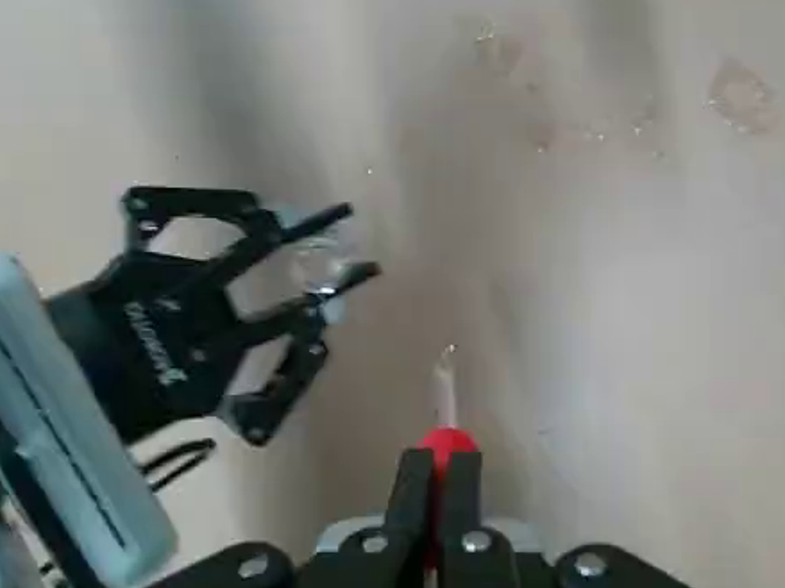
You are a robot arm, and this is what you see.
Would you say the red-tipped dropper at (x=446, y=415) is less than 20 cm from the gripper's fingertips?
No
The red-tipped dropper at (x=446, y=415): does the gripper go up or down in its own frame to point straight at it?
Down
